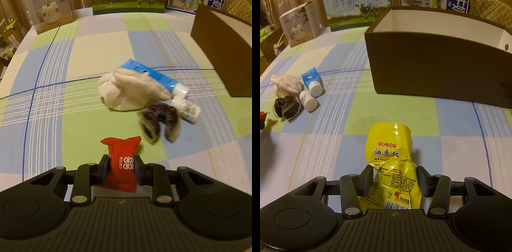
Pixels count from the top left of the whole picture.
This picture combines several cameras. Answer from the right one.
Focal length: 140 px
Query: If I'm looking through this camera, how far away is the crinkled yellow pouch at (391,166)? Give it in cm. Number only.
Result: 12.4
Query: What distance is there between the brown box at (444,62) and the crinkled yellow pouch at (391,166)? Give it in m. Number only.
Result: 0.161
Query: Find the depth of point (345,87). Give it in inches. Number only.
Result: 11.4
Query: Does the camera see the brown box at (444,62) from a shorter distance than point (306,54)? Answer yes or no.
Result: Yes.
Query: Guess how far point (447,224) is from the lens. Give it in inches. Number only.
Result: 1.8
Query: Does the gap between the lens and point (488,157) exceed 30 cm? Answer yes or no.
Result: No.
